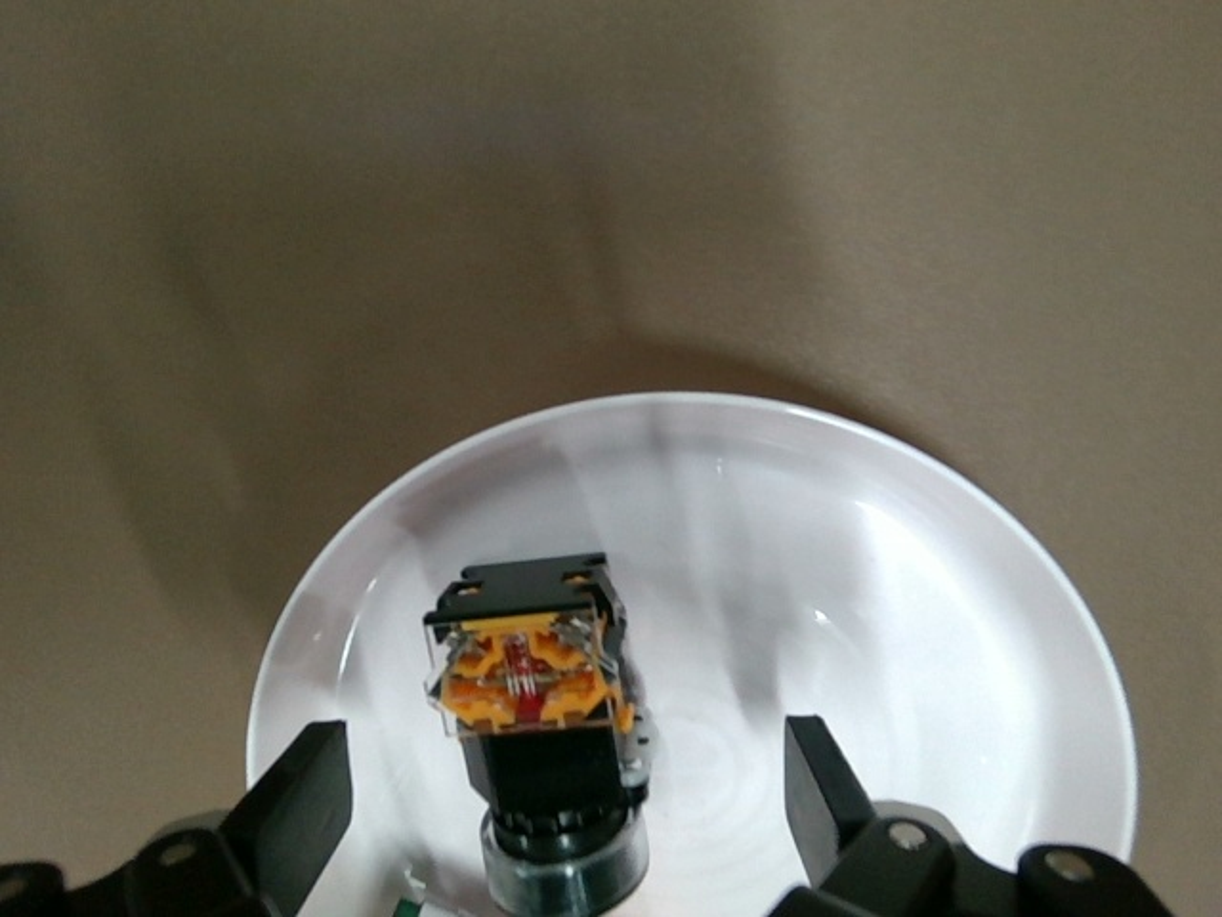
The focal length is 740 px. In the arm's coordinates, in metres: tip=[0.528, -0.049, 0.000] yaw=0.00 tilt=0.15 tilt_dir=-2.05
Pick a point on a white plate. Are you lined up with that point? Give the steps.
White plate: pixel (808, 568)
Going straight down, the gripper lands at: (566, 730)
Offset right in the image ≈ 0.052 m
Offset up in the image ≈ 0.038 m
Image right, in the arm's axes = (cos(yaw), sin(yaw)) = (cos(0.00), sin(0.00)) = (1.000, 0.000)
Image up, in the arm's axes = (-sin(yaw), cos(yaw)) = (0.000, 1.000)
Move = offset right * image right + offset up * image up = 0.052 * (1.000, 0.000) + 0.038 * (0.000, 1.000) = (0.052, 0.038) m
Goal = tip + move = (0.528, -0.049) + (0.052, 0.038) = (0.580, -0.011) m
Distance to move = sqrt(0.052^2 + 0.038^2) = 0.064 m
Lined up (within 0.02 m)? 0.064 >= 0.02, so no
